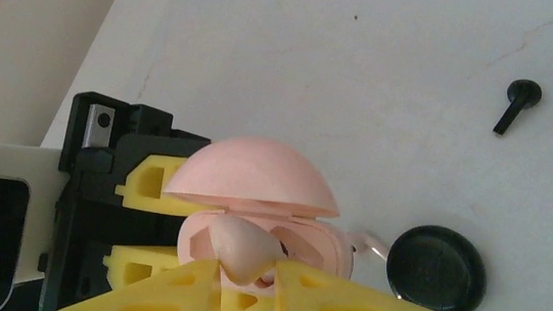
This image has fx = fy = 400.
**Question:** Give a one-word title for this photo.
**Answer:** Earbuds

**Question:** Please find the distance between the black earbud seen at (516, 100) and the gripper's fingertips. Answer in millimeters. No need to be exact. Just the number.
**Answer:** 197

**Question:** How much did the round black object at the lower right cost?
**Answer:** The photo doesn't show its price, so I can't tell.

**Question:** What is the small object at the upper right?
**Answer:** It looks like a black earbud with a short stem.

